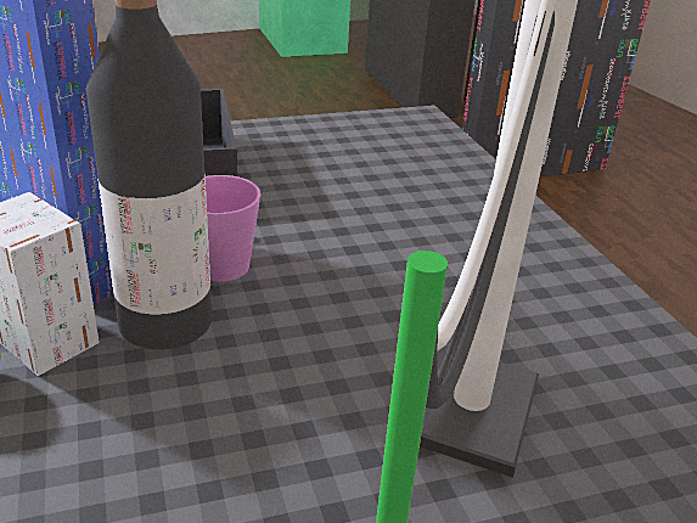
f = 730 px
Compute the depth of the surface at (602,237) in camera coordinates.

232.1 centimeters

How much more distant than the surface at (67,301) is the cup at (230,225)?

9.6 centimeters

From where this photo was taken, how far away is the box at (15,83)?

60.1 centimeters

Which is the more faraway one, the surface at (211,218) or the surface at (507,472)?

the surface at (211,218)

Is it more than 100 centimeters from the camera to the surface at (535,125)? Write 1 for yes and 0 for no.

0

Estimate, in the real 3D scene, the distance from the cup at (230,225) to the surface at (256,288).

7.6 centimeters

